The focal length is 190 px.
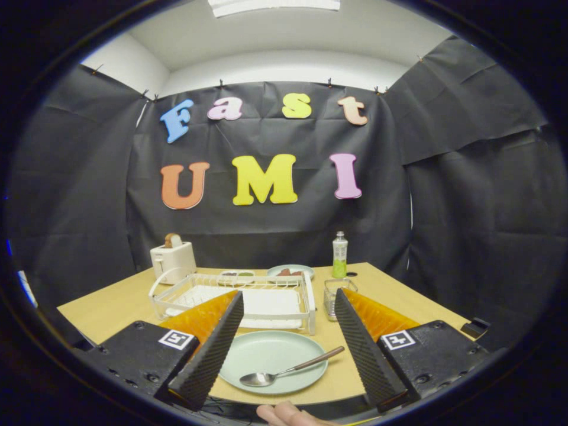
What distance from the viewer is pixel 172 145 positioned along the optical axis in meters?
0.93

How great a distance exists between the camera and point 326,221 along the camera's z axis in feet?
3.26

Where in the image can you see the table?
(109,308)

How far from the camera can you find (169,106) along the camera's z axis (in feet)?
3.02

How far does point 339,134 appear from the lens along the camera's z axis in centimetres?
101.3

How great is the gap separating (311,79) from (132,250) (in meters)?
1.77

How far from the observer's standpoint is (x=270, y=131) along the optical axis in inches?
38.83

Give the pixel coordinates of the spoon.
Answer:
[289, 370]

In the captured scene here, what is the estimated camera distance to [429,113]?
660 millimetres

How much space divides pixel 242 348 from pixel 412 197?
119.3 cm

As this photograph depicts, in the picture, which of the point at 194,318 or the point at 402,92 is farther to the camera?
the point at 402,92

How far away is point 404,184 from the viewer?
1004mm

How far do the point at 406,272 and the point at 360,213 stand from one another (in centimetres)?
55.6

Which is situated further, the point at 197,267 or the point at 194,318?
the point at 197,267

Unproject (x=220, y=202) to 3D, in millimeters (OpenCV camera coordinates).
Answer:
(-333, -67, 960)

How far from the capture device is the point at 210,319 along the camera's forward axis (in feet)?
0.30

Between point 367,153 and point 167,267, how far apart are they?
1.20 metres

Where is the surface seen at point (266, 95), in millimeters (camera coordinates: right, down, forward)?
(-120, -860, 987)

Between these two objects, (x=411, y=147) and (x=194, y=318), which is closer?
(x=194, y=318)
